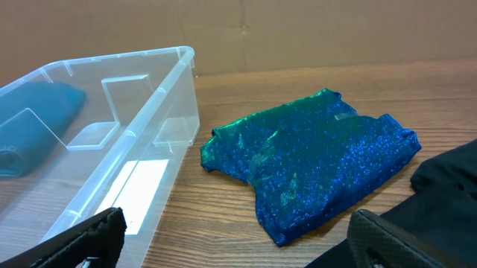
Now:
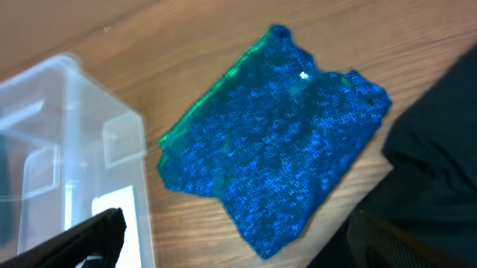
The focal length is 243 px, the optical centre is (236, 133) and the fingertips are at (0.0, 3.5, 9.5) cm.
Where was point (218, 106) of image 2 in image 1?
[275, 115]
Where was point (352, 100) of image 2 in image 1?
[387, 130]
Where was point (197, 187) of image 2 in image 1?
[232, 168]
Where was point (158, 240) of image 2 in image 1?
[170, 207]
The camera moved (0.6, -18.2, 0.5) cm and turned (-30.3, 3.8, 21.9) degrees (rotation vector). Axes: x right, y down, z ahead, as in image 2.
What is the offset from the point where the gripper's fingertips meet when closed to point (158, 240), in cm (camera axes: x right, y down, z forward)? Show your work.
Same point in image 1: (170, 207)
Lens distortion: small
With the camera's turn undone = (170, 207) rotated by (30.3, -3.8, -21.9) degrees = (163, 101)
Parallax in y = 101 - 240 = -139 px
Pixels from centre = 101 - 133 = -32 px
Depth = (focal length * move down - pixels from centre * move ahead) / parallax = (243 * (-18.2) - (-32) * 0.5) / (-139) = (-4422.6 - (-16)) / (-139) = -4406.6 / (-139) = 31.7 cm
Right of the camera: about -10.3 cm
Down from the camera: about 14.2 cm
From the fingertips = (right, down, depth) - fingertips = (-10.3, 14.2, 31.7) - (0.0, 3.5, 9.5) = (-10.3, 10.7, 22.2) cm
Between the fingers? no
